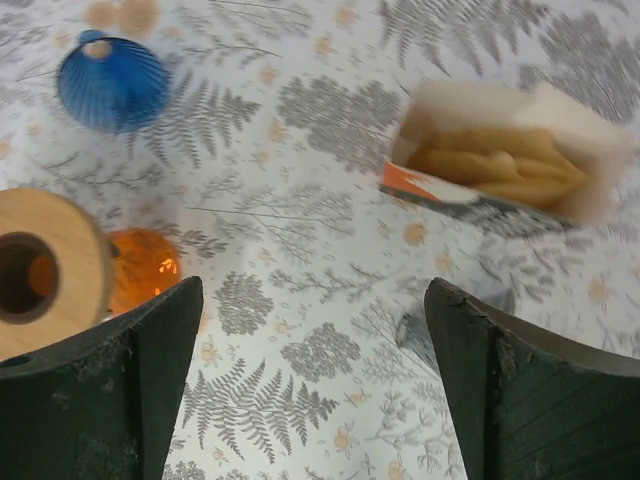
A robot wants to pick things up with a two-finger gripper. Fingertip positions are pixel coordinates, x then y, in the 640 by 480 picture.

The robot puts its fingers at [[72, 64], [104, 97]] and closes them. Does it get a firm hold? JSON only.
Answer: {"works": true}

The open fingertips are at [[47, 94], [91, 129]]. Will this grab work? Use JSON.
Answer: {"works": false, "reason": "slips"}

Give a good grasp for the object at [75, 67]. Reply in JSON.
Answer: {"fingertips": [[69, 46], [115, 87]]}

